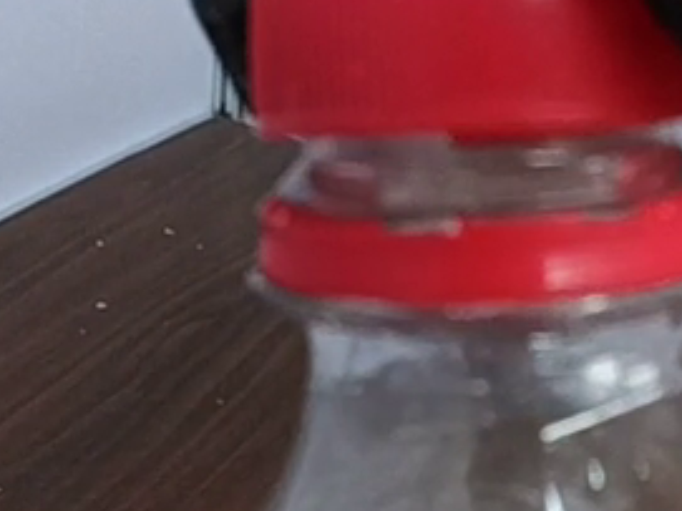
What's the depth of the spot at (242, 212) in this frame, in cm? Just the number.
73
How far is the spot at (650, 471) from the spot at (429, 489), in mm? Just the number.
17
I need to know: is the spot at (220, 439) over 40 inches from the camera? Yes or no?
No.
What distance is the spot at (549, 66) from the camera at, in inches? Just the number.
2
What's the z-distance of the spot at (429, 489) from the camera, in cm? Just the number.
6
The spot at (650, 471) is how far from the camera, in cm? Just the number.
6
